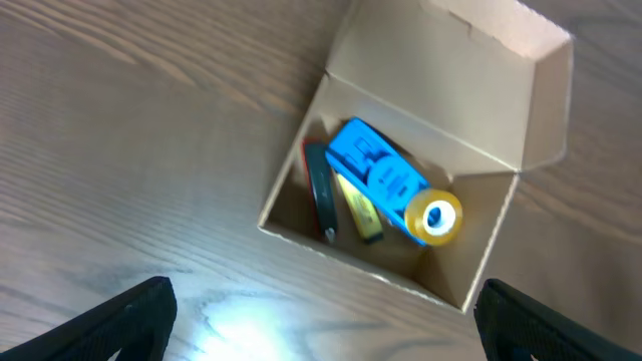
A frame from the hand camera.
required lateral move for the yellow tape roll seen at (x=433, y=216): Right
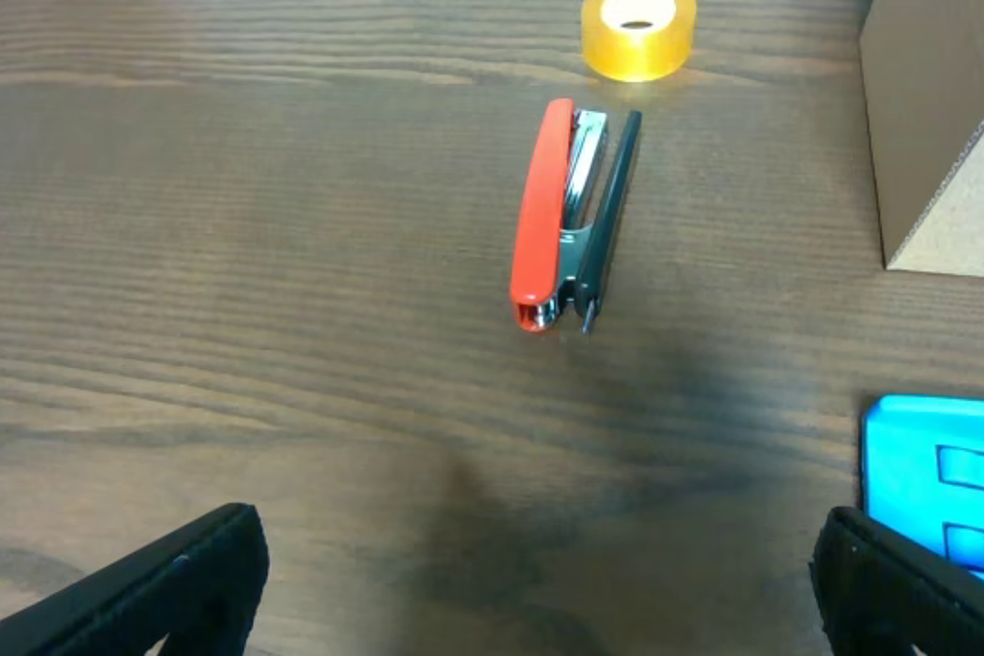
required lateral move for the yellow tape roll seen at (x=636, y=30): Right
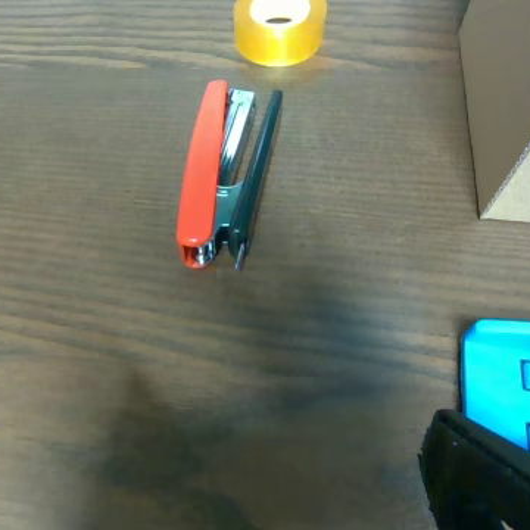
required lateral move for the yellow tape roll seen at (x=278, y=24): Right
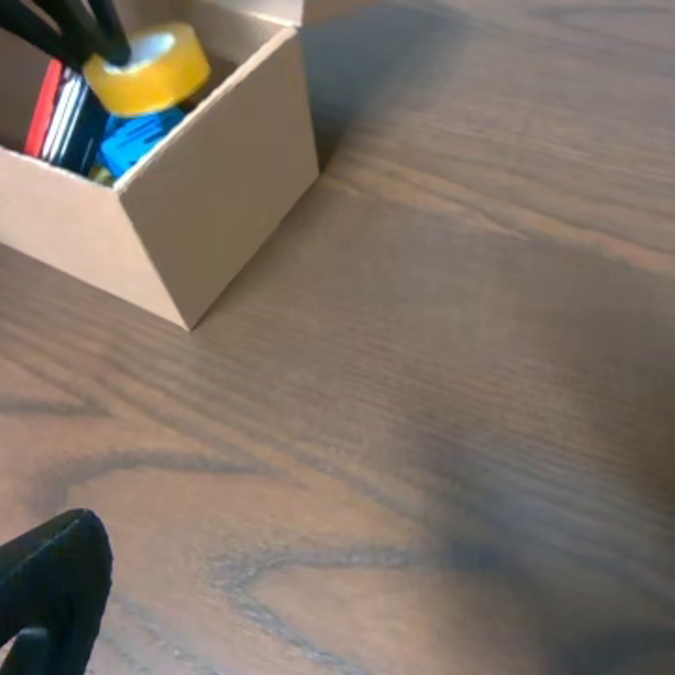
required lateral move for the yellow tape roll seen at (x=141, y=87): Left
